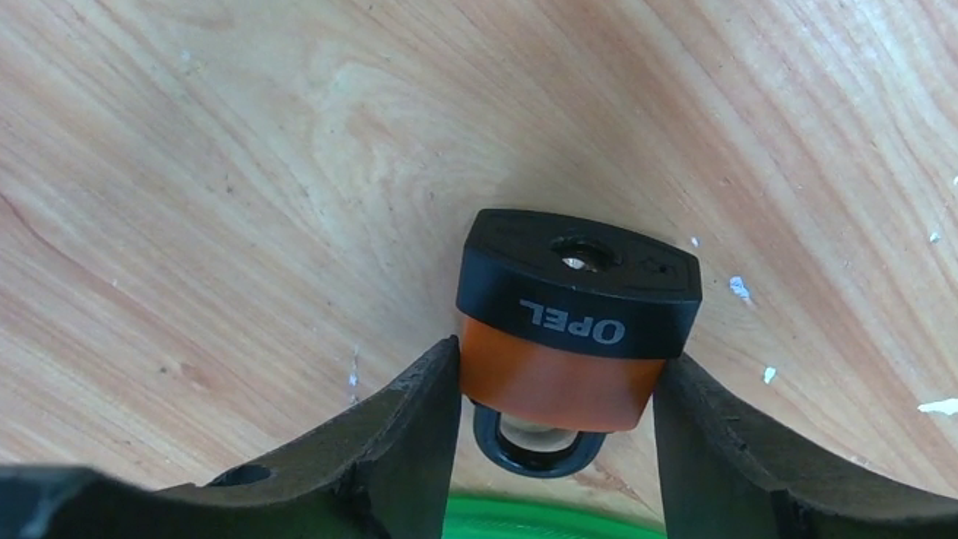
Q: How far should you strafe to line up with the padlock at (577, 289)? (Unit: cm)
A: Right: 0.4 cm
